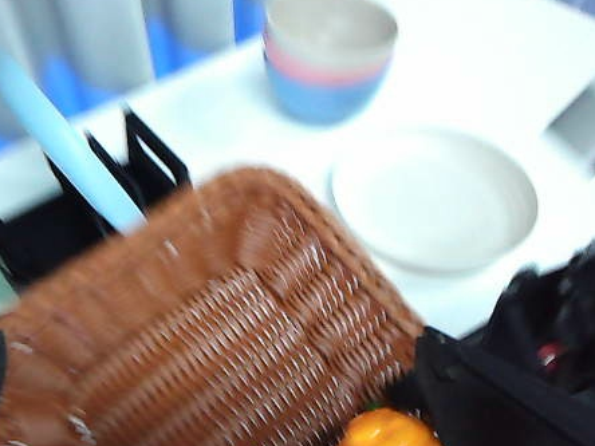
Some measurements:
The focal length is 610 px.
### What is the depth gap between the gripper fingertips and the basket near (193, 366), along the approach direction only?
Something like 234 mm.

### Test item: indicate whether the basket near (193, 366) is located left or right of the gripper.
Confirmed: left.

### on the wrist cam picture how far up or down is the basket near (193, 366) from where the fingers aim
Looks like 158 mm down.

